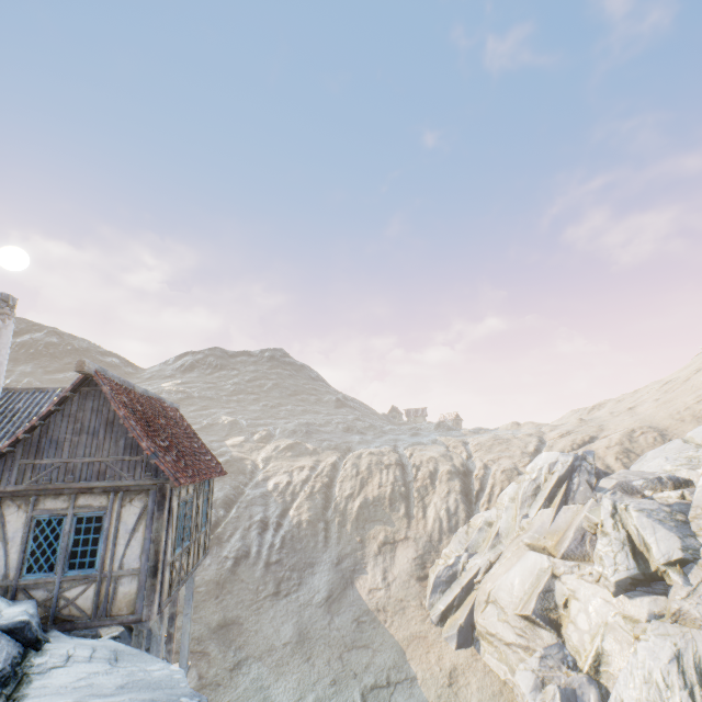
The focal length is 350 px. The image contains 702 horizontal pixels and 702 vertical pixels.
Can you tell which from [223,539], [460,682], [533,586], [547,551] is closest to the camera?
[460,682]

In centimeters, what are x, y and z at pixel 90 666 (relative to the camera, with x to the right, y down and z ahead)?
(-464, 562, 625)

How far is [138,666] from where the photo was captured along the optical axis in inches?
249

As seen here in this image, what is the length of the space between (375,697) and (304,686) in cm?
418

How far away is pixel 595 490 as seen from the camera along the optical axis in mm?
24469

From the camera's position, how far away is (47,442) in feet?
28.8

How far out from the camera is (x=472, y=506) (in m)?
37.2

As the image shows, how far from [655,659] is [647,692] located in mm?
1456

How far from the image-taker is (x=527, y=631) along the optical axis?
20.1 m

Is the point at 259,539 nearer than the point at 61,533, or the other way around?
the point at 61,533

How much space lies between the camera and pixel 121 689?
5.52 metres

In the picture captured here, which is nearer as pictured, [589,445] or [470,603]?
[470,603]

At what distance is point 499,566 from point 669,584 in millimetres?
9966

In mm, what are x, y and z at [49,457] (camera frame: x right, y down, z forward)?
(-7452, 2647, 8688)

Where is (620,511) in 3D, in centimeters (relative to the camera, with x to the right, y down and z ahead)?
(1587, 947, 2069)

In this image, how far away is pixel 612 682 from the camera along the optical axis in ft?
52.1

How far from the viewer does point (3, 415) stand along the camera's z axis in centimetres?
1055

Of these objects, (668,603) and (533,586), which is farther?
(533,586)

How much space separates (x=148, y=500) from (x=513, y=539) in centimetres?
2661

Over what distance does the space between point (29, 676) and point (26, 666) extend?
29cm

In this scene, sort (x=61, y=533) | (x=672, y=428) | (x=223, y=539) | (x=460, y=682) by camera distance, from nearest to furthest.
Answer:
(x=61, y=533) → (x=460, y=682) → (x=223, y=539) → (x=672, y=428)

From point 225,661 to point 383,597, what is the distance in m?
11.6

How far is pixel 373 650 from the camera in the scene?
2231 cm
